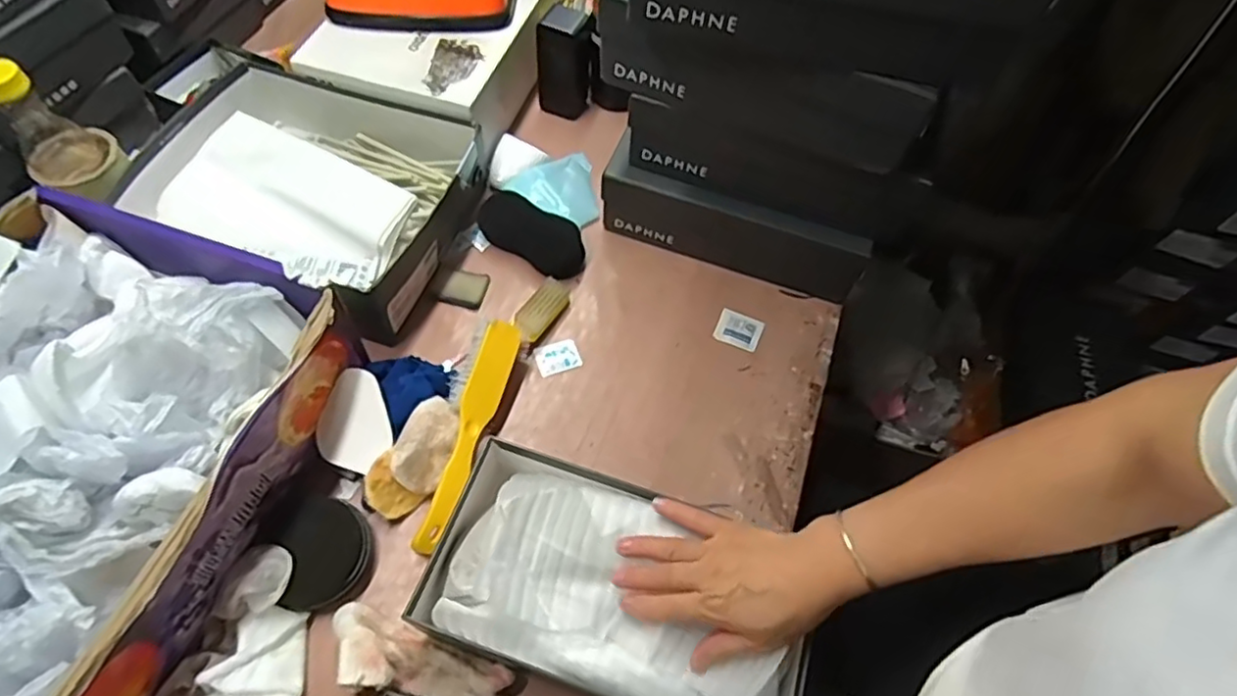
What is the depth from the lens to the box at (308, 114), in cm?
74.4
